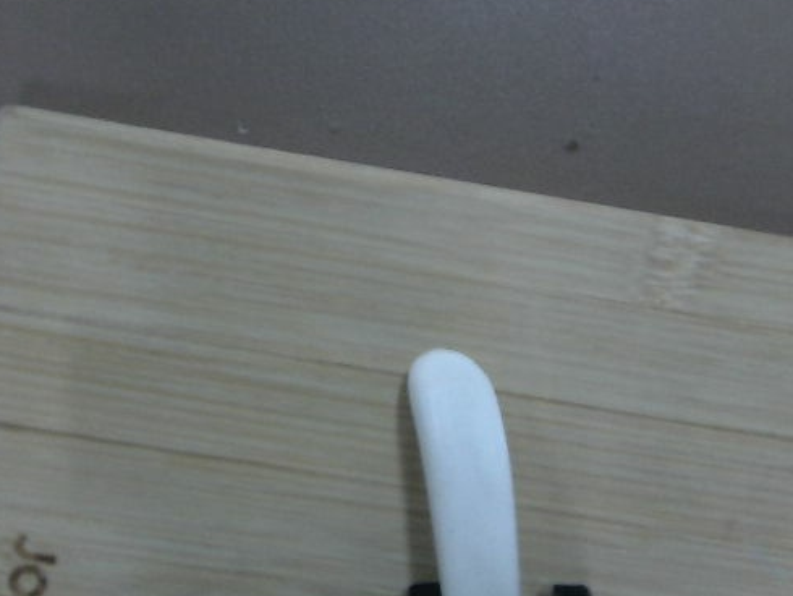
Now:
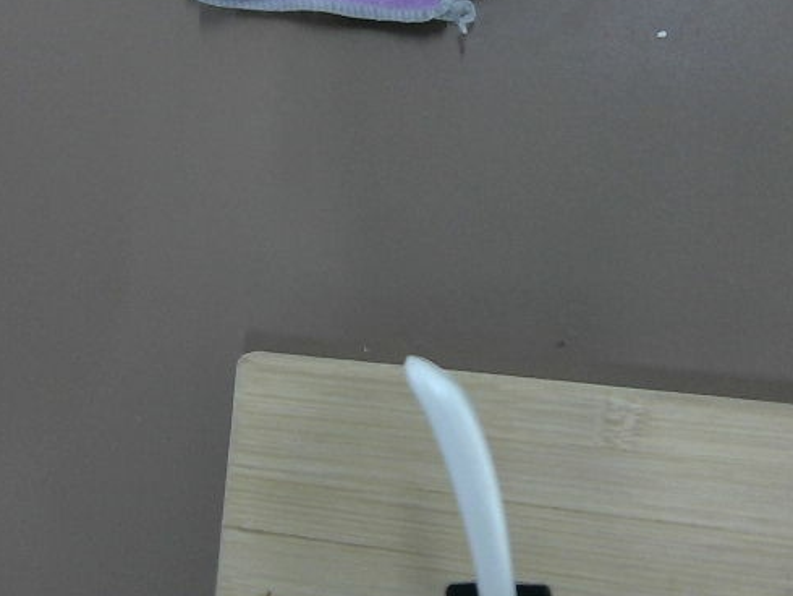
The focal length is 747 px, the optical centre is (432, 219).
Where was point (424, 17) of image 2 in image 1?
out of view
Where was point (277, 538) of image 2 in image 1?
[47, 439]
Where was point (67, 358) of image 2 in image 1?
out of view
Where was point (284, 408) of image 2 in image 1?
[78, 205]
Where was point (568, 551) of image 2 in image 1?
[569, 473]
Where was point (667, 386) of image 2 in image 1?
[731, 222]
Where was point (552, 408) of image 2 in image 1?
[564, 235]
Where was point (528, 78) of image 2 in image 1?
out of view
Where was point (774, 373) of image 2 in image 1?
out of view
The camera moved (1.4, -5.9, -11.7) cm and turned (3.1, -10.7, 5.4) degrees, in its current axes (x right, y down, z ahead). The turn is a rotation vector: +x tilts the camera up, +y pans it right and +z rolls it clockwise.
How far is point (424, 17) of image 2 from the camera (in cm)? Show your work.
Same point in image 1: out of view, so can't triangulate
Depth ≈ 29.0 cm
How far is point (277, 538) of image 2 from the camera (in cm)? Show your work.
Same point in image 1: (47, 439)
Lens distortion: small
Without the rotation = (47, 439) rotated by (-3.1, 10.7, -5.4) degrees = (227, 494)
Parallax in x = 227 - 277 = -50 px
Pixels from centre = 227 - 432 = -205 px
Depth = (focal length × move right - pixels from centre × move ahead) / parallax = (747 × 1.4 - (-205) × (-11.7)) / (-50) = (1045.8 - 2398.5) / (-50) = -1352.7 / (-50) = 27.1 cm
